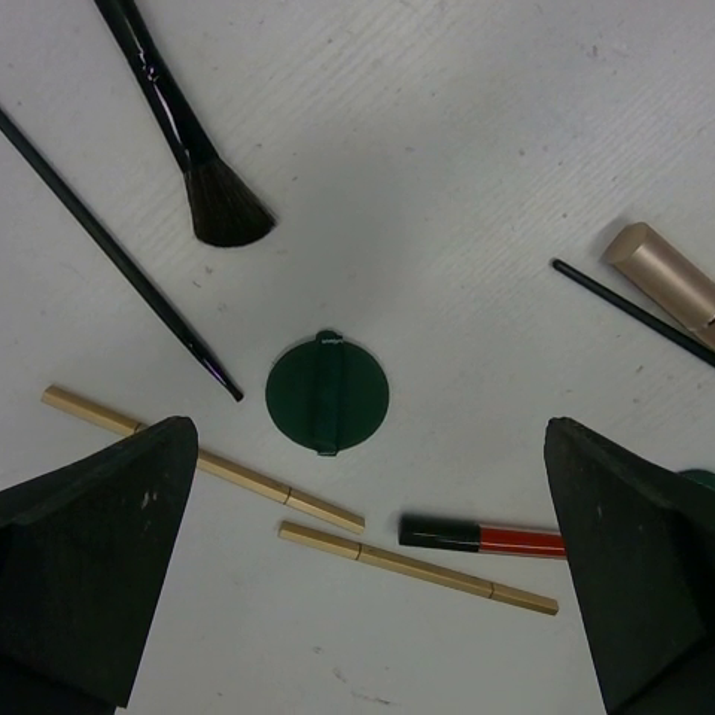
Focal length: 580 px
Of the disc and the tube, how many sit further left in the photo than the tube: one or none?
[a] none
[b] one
b
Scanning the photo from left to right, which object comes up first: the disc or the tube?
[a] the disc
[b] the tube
a
